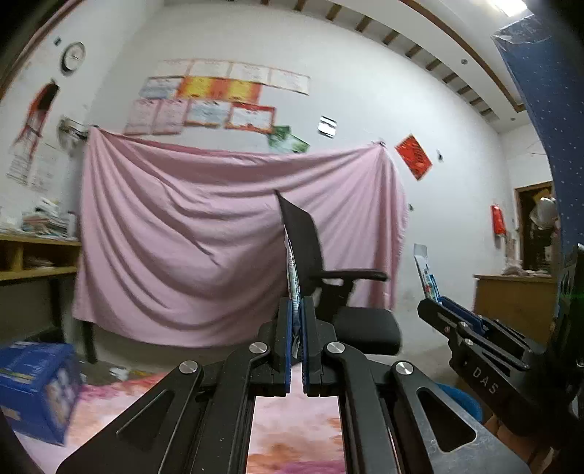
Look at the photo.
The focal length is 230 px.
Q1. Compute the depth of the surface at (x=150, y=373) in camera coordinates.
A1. Estimated at 91.7 centimetres.

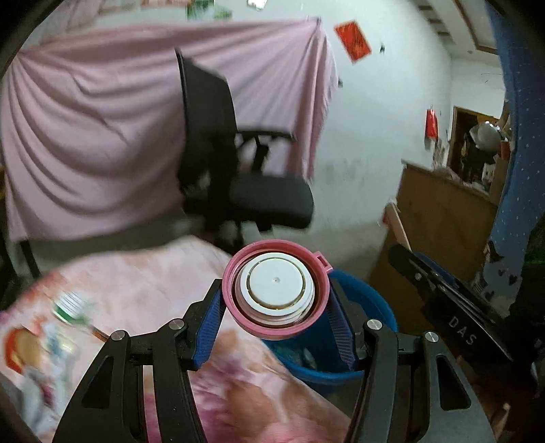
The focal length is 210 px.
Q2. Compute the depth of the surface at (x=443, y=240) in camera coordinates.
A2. Estimated at 52.6 centimetres.

